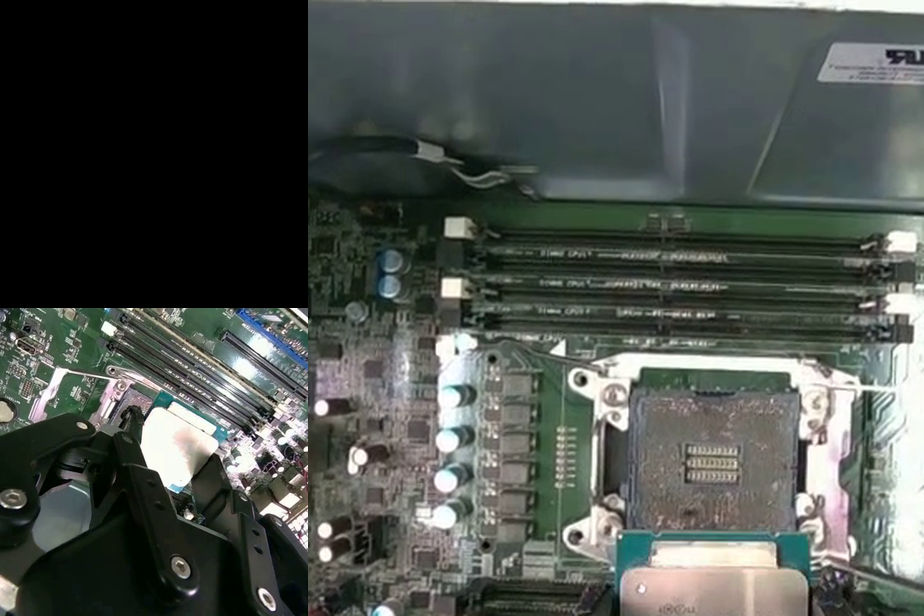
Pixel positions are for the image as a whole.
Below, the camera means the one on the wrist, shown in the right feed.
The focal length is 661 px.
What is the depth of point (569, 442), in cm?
23.4
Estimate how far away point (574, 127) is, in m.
0.17
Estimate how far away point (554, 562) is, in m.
0.23
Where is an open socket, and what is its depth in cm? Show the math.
Pixel: (707, 462)
Edges: (628, 449), (805, 459)
Size in the image = sqrt((805 - 628)^2 + (459 - 449)^2) = 177 px
Actual size ≈ 6.2 cm
Distance = focal length * actual size / size in the image = 661 * 6.2 / 177 = 23.2 cm
